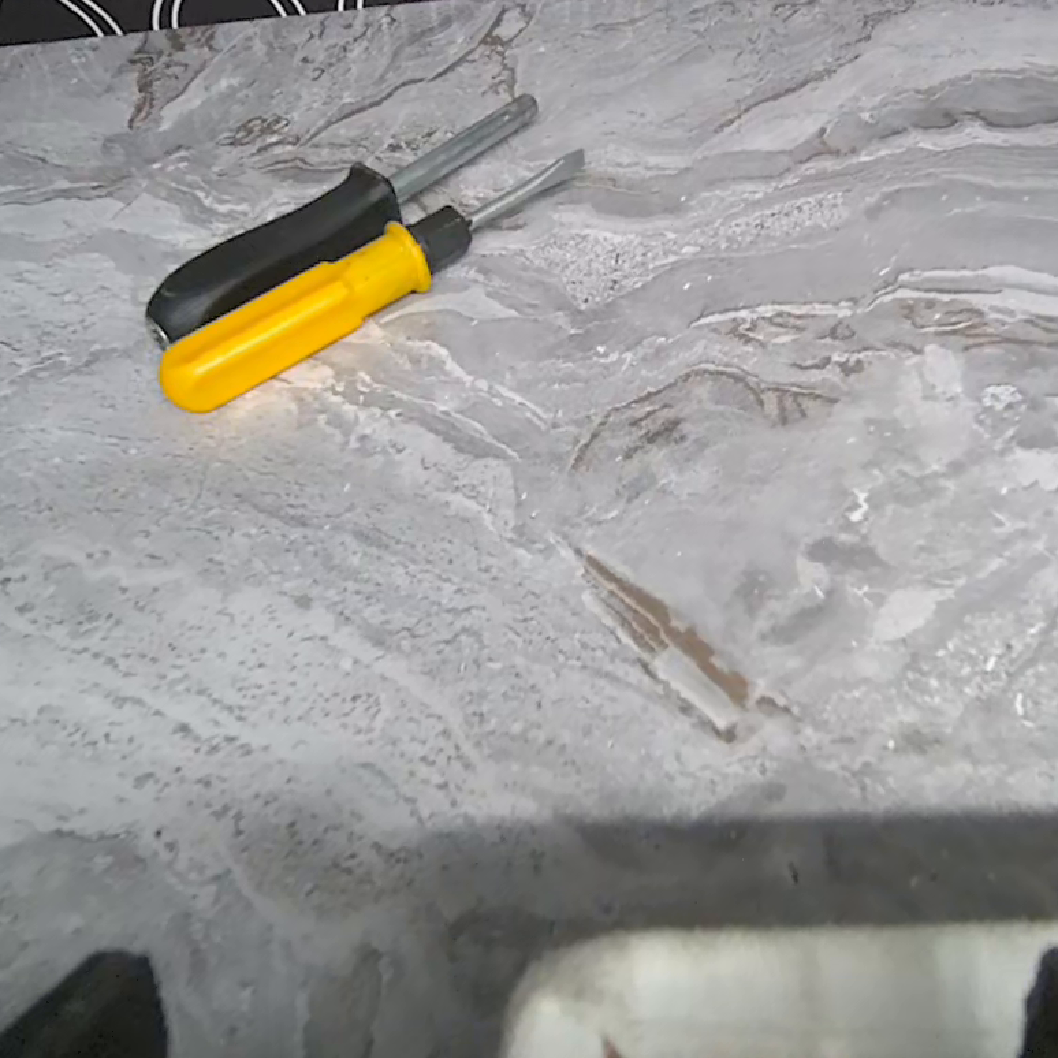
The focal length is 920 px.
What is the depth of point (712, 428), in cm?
22.1
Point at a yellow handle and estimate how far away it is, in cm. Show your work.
Position in the image: (269, 334)
Endpoints: (164, 392), (422, 248)
Span in the image = √((422 - 164)² + (392 - 248)²) = 295 px
True span ≈ 7.5 cm
Depth = focal length · true span / span in the image = 920 · 7.5 / 295 = 23.4 cm
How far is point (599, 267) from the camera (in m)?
0.262
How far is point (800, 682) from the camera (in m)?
0.178
